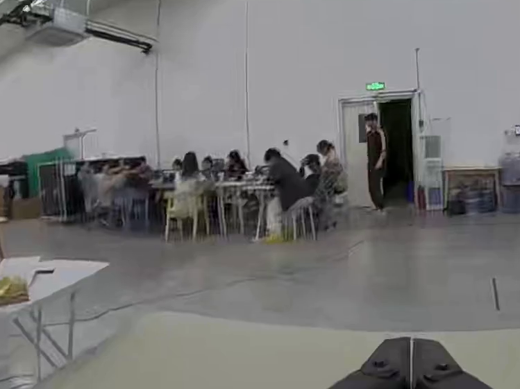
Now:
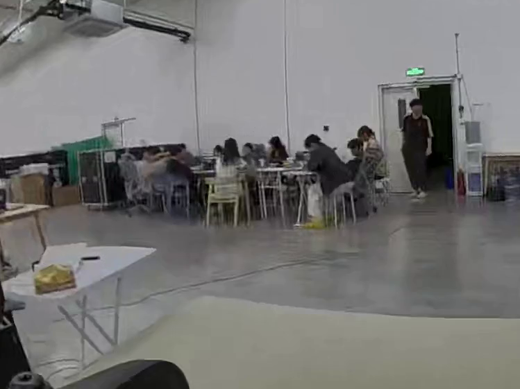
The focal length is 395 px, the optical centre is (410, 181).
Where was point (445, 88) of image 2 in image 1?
[405, 103]
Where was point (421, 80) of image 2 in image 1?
[381, 94]
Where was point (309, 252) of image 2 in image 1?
[267, 266]
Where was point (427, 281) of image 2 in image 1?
[386, 295]
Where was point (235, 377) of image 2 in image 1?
out of view
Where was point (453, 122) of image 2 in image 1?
[413, 136]
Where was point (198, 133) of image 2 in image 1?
[158, 146]
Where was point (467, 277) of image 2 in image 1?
[426, 290]
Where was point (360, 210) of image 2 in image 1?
[319, 224]
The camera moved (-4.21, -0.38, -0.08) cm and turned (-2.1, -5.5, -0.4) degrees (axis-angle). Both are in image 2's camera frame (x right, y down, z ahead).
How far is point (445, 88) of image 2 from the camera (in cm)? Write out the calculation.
Match in image 1: (405, 103)
Lens distortion: small
Corrected for the turn = (405, 103) rotated by (2.1, 5.5, 0.4) degrees = (444, 88)
Parallax in x = 444 - 445 = -1 px, too small to triangulate
Depth by eye ≈ 772.9 cm
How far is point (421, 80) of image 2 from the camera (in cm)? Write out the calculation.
Match in image 1: (381, 94)
Lens distortion: small
Corrected for the turn = (381, 94) rotated by (2.1, 5.5, 0.4) degrees = (420, 79)
Parallax in x = 420 - 421 = -1 px, too small to triangulate
Depth by eye ≈ 750.9 cm
